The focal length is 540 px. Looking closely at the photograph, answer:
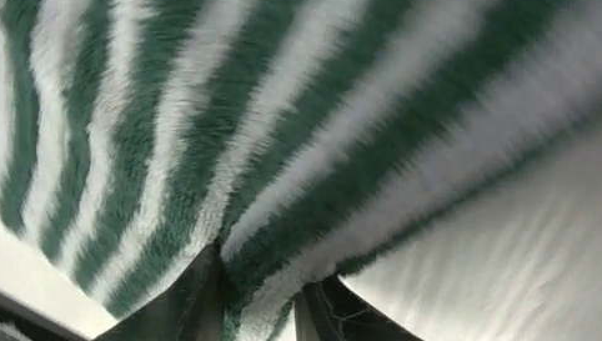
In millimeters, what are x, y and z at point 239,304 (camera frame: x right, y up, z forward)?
(-19, -41, 162)

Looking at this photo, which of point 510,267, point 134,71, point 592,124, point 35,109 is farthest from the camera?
point 35,109

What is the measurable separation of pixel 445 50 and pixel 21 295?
0.260 metres

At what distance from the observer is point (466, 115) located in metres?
0.114

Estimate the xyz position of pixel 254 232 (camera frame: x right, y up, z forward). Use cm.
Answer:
(-1.3, -1.7, 15.0)

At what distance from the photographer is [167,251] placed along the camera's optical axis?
18.0cm

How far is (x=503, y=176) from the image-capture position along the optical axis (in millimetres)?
116

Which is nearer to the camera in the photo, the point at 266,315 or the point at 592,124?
the point at 592,124

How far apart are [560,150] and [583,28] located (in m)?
0.023

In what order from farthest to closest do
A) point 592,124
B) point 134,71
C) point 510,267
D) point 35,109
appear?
point 35,109, point 134,71, point 510,267, point 592,124

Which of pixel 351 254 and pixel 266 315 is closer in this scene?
pixel 351 254

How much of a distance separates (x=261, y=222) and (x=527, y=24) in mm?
81

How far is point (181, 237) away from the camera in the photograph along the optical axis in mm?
172

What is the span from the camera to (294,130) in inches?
5.24

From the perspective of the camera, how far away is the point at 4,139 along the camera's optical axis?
193 mm

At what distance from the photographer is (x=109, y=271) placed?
0.211 m

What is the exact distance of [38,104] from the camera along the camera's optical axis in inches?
6.82

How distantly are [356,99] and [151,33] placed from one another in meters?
0.056

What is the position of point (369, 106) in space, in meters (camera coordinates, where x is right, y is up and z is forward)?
(0.015, 0.014, 0.122)

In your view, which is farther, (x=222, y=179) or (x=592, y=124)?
(x=222, y=179)

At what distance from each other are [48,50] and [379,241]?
11.1 centimetres

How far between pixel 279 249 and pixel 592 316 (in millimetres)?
76

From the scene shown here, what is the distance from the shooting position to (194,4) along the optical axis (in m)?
0.128
